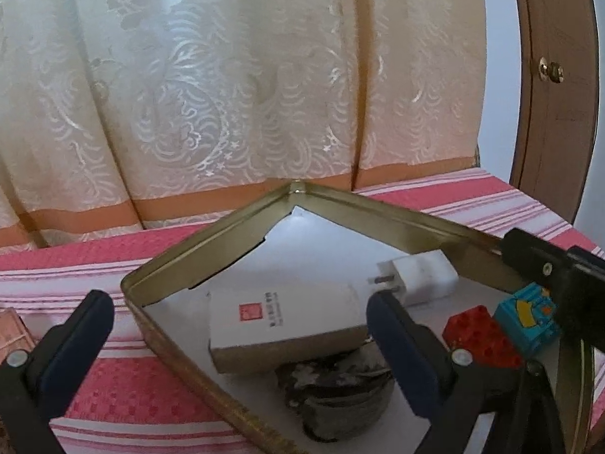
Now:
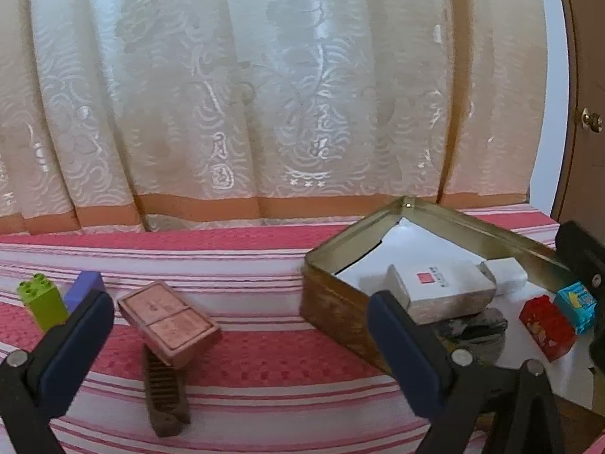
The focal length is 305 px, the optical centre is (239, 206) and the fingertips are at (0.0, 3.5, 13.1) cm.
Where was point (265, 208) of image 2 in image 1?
[142, 211]
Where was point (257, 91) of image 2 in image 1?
[110, 88]
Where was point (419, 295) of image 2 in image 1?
[228, 340]
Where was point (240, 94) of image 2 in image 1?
[90, 96]
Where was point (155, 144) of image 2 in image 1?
[27, 162]
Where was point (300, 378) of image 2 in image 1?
[126, 415]
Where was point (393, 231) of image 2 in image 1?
[282, 224]
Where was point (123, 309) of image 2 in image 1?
out of view
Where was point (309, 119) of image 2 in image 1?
[164, 108]
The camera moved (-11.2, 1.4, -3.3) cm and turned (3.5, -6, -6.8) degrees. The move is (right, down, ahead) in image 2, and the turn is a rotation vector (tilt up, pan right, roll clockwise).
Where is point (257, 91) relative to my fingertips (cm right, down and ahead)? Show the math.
Match in image 1: (110, 88)
Lens distortion: too large to triangulate
Depth ≈ 33.2 cm
Right of the camera ≈ 2.1 cm
Down from the camera ≈ -13.2 cm
Offset = (right, down, depth) − fingertips = (2.1, -13.2, 33.2) − (0.0, 3.5, 13.1) = (2.1, -16.7, 20.1) cm
Between the fingers? no
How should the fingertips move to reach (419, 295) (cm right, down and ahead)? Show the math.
Match in image 1: (228, 340)
Lens distortion: too large to triangulate
Depth ≈ 15.9 cm
Right of the camera ≈ 11.1 cm
Down from the camera ≈ 5.5 cm
Offset = (right, down, depth) − fingertips = (11.1, 5.5, 15.9) − (0.0, 3.5, 13.1) = (11.1, 2.0, 2.8) cm
Between the fingers? no
